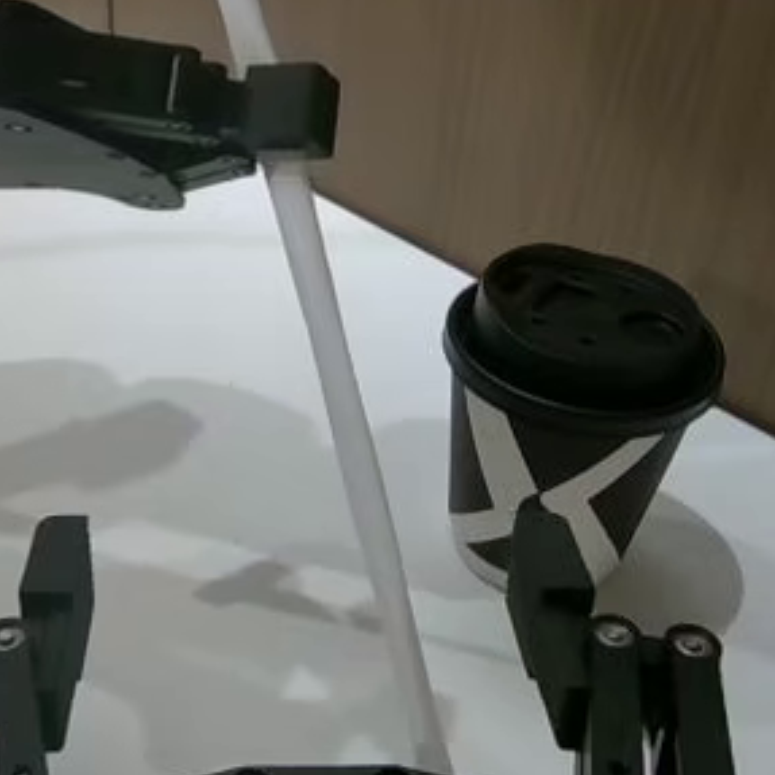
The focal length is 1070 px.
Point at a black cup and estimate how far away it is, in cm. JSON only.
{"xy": [587, 363], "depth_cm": 32.2}
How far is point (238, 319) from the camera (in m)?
0.535
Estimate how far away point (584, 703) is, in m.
0.144
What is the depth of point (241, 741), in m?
0.333
